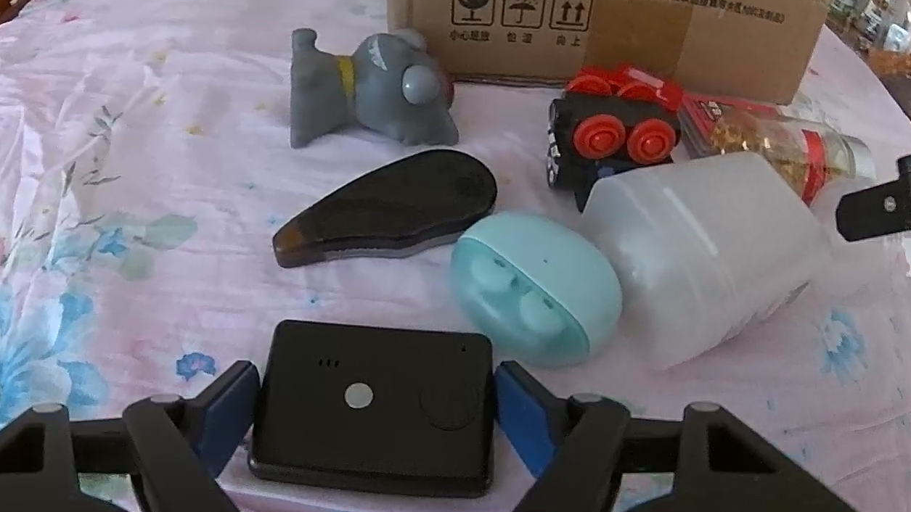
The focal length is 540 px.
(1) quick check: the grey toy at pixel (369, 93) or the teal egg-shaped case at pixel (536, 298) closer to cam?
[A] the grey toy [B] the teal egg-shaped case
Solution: B
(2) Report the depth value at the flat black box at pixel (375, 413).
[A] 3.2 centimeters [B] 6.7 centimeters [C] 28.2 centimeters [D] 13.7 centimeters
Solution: D
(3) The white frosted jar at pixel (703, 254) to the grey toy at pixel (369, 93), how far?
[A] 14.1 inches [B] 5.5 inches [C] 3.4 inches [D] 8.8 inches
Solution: B
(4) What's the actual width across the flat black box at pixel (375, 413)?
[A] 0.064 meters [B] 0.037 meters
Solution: A
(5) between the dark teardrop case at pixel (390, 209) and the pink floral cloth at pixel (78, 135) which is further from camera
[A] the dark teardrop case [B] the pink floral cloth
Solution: B
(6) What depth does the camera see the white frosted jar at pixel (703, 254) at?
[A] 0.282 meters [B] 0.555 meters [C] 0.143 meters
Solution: C
